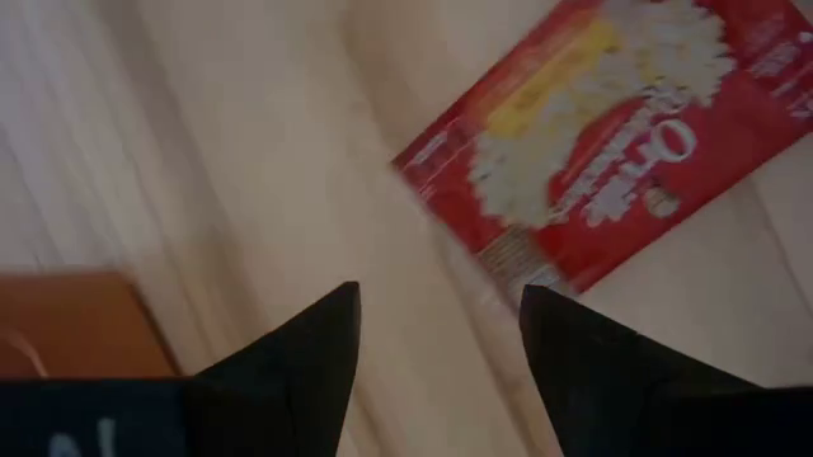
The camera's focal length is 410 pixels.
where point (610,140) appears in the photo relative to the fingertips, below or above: above
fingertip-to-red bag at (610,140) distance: 120 mm
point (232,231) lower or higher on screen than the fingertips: higher
